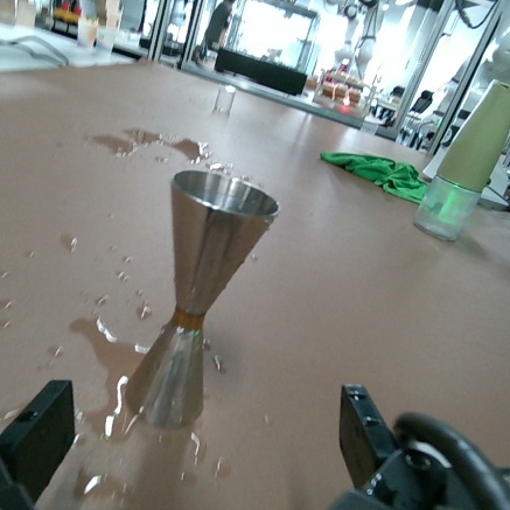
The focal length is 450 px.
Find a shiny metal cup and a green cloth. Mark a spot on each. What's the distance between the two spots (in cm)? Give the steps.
Shiny metal cup: at (223, 215), depth ≈ 17.1 cm
Green cloth: at (399, 180), depth ≈ 92.9 cm
Difference in the image plane ≈ 35.8 cm
Depth difference = 92.9 − 17.1 = 75.8 cm
Distance = √(difference in the image plane² + depth difference²) = √(35.8² + 75.8²) = 83.8 cm
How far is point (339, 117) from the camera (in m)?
2.352
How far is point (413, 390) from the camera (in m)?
0.308
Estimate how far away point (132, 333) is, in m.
0.273
